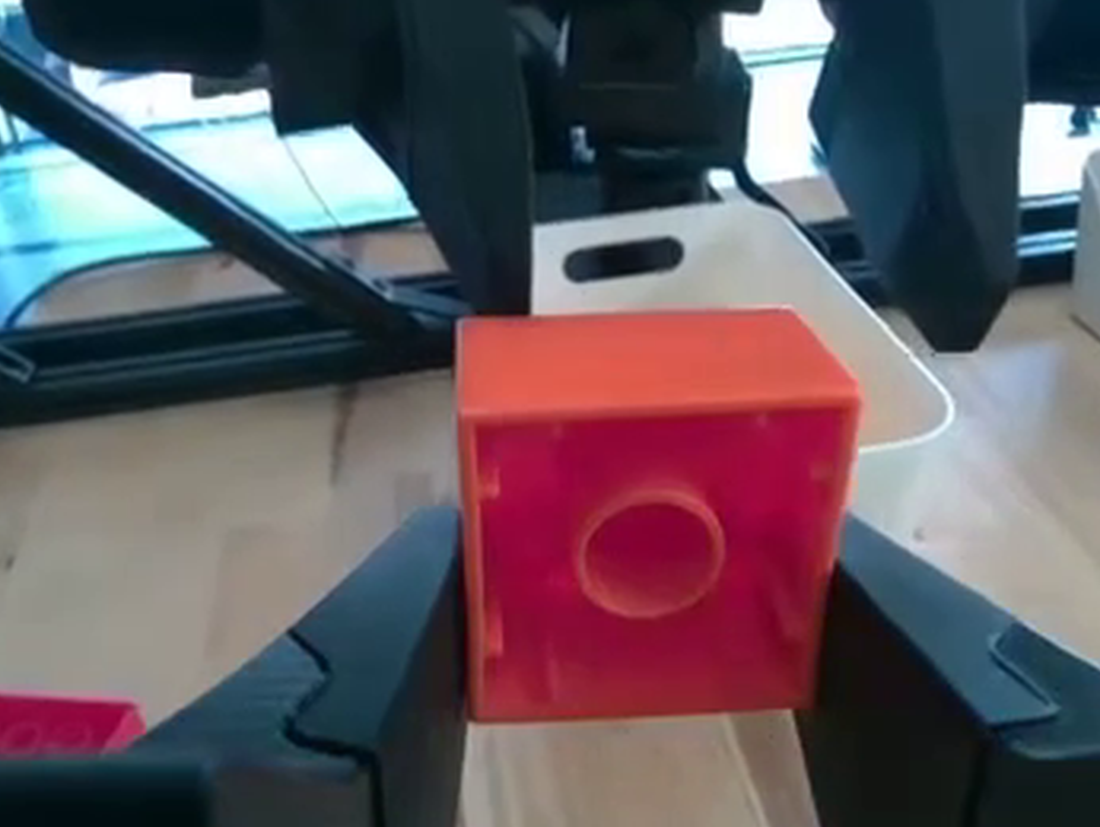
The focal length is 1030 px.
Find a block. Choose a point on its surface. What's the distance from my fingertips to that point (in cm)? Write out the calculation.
Where the fingertips would meet: pixel (621, 544), depth ≈ 10.9 cm
Block: pixel (653, 424), depth ≈ 8.2 cm
Forward = object depth - fingertip depth = 8.2 - 10.9 = -2.7 cm
Right of the fingertips ≈ 0.0 cm
Down from the fingertips ≈ -1.4 cm
Total distance = sqrt(forward^2 + right^2 + down^2) = sqrt((-2.7)^2 + 0.0^2 + (-1.4)^2) = 3.0 cm
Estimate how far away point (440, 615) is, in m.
0.08
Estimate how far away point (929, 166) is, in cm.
10.0
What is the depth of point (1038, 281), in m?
0.56
